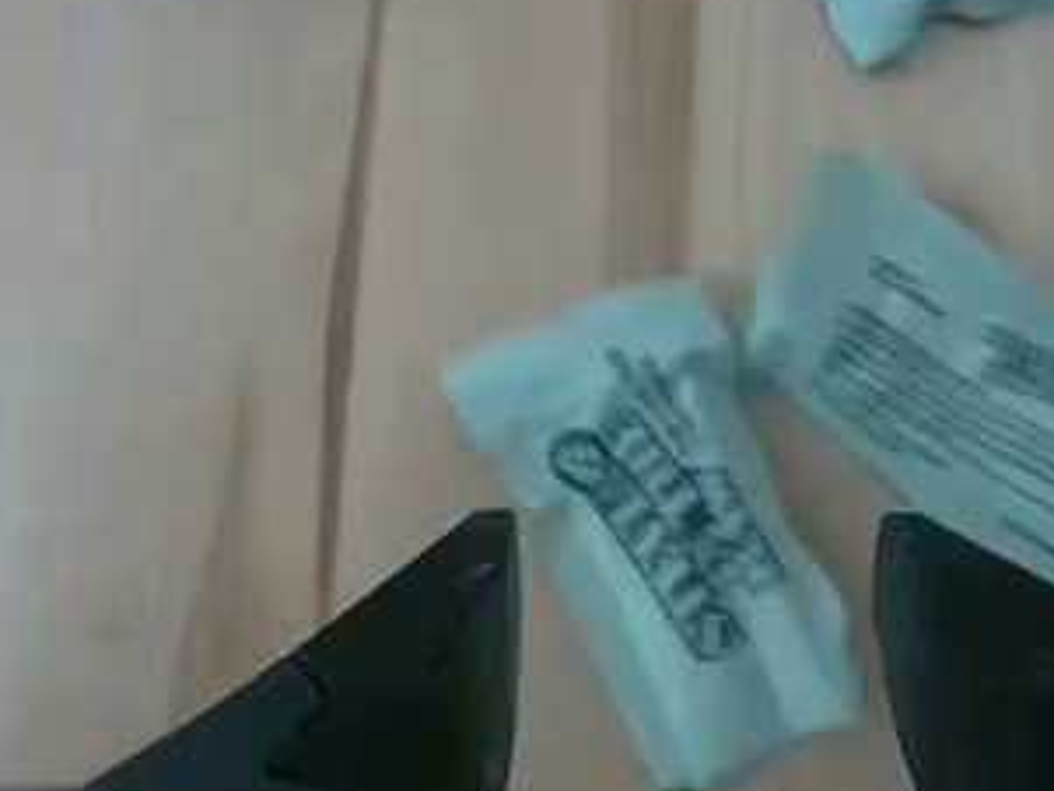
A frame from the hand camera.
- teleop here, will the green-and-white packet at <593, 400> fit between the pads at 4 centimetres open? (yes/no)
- Yes
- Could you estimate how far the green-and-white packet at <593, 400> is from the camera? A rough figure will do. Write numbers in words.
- Fourteen centimetres
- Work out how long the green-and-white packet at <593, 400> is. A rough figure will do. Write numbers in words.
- Six centimetres
